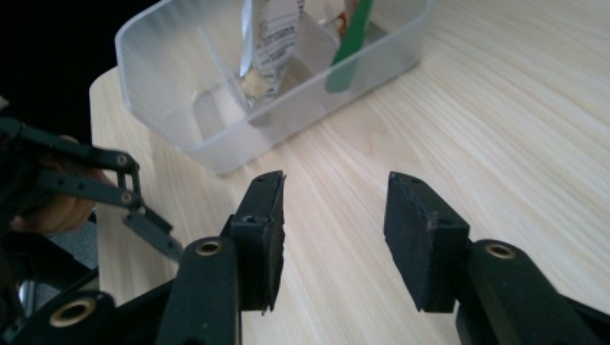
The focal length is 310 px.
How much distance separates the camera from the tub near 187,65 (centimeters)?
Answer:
The tub near 187,65 sits about 31.2 centimeters away.
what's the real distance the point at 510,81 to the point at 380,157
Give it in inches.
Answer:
Just about 4.6 inches.
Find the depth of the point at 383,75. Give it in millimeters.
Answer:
The camera is 263 millimeters from the point at 383,75.
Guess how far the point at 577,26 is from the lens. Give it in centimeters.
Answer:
Roughly 24.7 centimeters.
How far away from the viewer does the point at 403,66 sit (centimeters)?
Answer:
It's about 26.7 centimeters away.
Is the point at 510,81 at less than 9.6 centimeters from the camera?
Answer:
Nope
